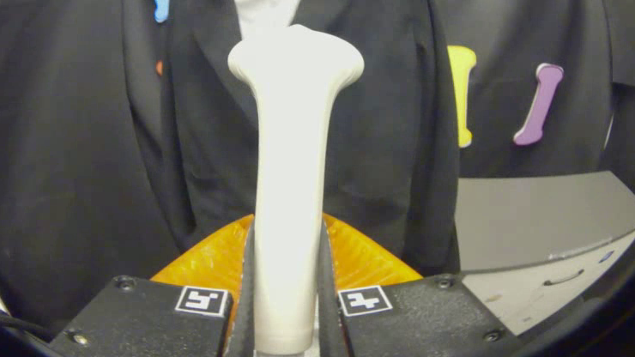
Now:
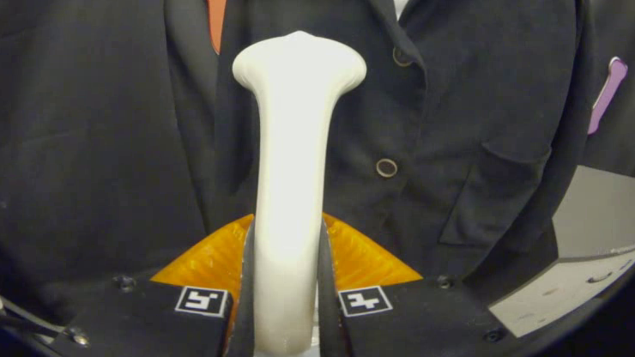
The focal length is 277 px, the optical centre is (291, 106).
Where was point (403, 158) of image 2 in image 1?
hidden
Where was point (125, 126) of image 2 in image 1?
[105, 186]
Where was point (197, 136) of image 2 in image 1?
[168, 192]
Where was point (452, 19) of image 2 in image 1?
hidden
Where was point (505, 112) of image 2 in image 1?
[351, 164]
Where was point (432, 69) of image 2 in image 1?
hidden
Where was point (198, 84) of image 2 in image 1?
[162, 151]
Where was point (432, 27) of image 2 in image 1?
hidden
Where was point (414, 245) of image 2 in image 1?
hidden
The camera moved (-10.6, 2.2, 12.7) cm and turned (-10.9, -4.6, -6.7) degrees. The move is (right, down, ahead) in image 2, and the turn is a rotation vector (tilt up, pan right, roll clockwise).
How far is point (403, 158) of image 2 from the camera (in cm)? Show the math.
In image 1: hidden, so can't triangulate
Estimated depth ≈ 24.5 cm
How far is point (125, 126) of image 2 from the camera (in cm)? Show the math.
In image 1: (105, 186)
Lens distortion: too large to triangulate
Estimated depth ≈ 74.1 cm
